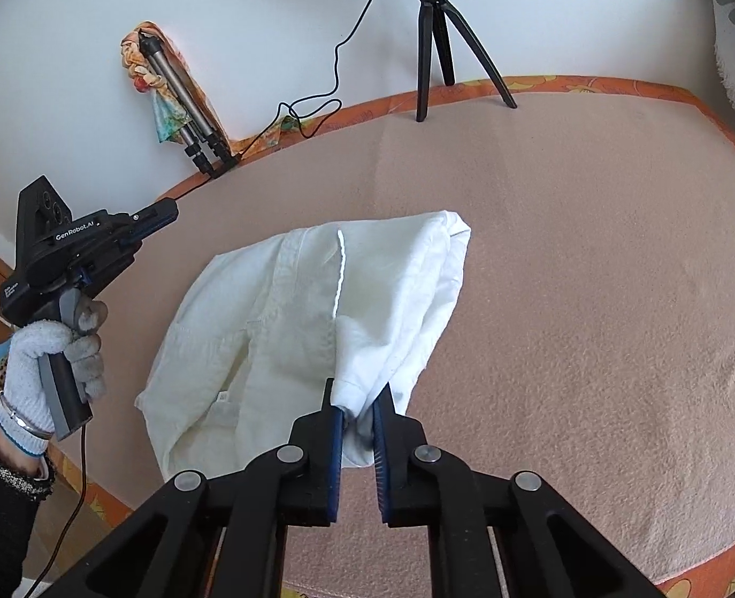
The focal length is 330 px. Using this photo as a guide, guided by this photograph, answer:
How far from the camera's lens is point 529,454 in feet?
0.486

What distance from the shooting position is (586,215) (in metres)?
0.219

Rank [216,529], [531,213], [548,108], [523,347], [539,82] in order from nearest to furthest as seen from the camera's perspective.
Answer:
[216,529], [523,347], [531,213], [548,108], [539,82]

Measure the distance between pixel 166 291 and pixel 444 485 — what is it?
1.365ft

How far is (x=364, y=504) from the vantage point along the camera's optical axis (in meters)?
0.164

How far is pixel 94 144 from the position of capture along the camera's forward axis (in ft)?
1.708

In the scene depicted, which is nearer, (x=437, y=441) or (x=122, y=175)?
(x=437, y=441)

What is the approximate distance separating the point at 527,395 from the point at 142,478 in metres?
0.327

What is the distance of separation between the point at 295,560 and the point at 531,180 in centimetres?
34.7

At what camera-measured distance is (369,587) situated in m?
0.132

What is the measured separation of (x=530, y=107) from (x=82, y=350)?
1.754 ft

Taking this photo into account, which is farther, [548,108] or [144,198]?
[144,198]

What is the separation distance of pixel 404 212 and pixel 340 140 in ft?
0.665

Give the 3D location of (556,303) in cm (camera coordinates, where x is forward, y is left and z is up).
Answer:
(19.1, -12.4, -0.3)

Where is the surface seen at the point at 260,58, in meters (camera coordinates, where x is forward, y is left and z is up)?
(0.412, 0.169, 0.395)

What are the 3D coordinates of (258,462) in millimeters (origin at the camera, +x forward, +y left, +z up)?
(71, 26, -40)

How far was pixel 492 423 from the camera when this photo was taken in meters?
0.166

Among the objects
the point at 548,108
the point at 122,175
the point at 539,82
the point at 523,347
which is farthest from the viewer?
the point at 122,175

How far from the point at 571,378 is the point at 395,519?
150mm

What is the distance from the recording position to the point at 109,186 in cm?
63.8

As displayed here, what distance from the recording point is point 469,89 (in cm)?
40.2

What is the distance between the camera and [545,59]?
35.4 cm

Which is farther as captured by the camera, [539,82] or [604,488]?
[539,82]
